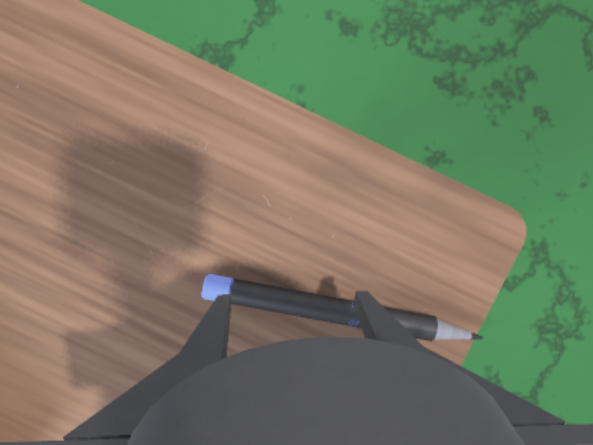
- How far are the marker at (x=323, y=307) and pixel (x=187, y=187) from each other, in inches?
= 3.3
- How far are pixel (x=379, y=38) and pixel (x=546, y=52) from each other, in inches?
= 2.9
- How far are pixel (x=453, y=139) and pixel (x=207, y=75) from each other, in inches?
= 4.5
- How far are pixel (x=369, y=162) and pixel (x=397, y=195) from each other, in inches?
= 0.8
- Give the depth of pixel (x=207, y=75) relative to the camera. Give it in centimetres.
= 19.9
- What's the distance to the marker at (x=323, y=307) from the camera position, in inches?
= 7.6
